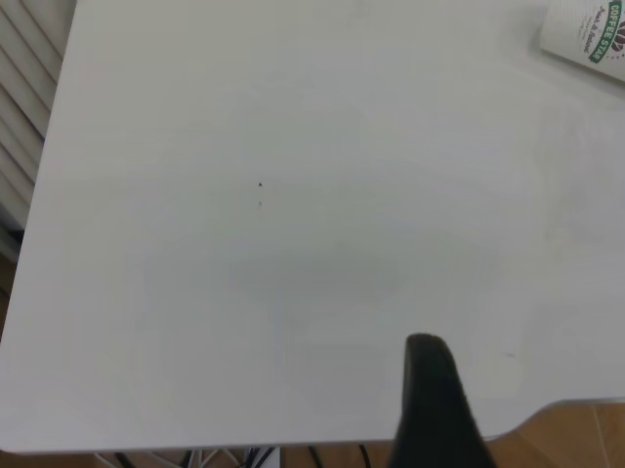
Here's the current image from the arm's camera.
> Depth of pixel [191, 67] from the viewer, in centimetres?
Approximately 62.1 centimetres.
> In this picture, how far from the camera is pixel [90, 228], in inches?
Approximately 21.4 inches.
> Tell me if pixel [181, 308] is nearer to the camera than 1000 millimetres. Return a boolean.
True
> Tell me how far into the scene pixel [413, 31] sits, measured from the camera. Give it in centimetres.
Approximately 62.8 centimetres.
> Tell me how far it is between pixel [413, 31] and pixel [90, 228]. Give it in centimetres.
Approximately 37.8 centimetres.
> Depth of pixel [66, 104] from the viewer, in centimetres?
Approximately 60.8 centimetres.
